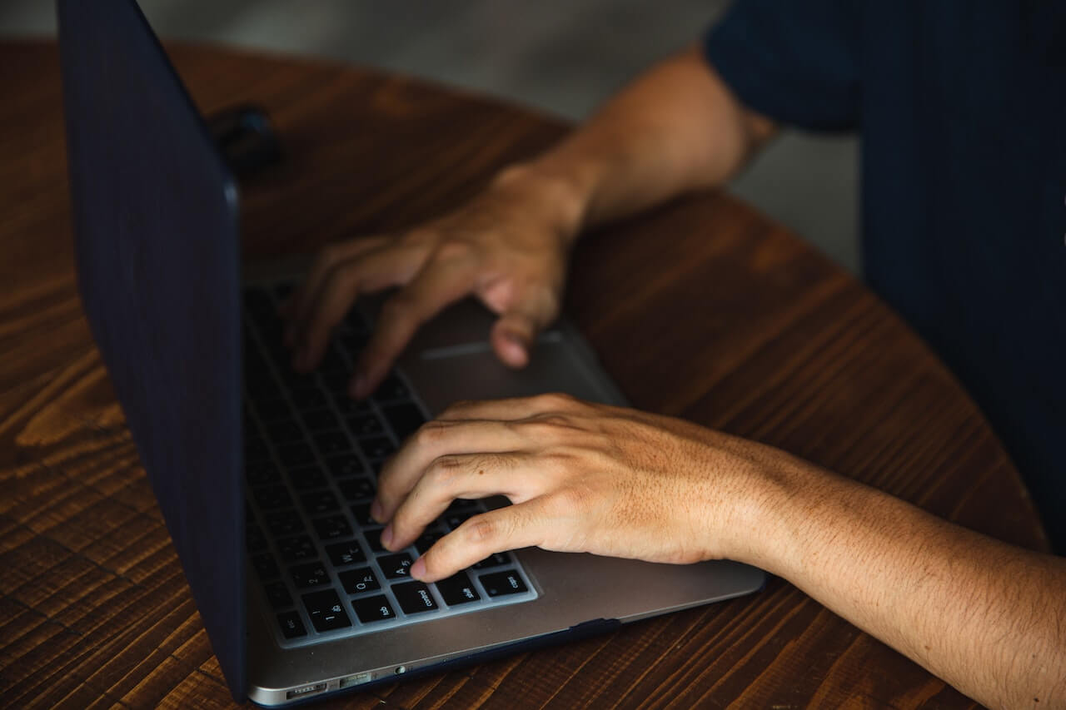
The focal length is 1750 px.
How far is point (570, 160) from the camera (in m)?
0.994
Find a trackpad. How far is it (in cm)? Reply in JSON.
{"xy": [498, 378], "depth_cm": 86.4}
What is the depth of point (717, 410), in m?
0.850
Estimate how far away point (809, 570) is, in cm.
74.0
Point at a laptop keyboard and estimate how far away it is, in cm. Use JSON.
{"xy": [337, 493], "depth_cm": 77.1}
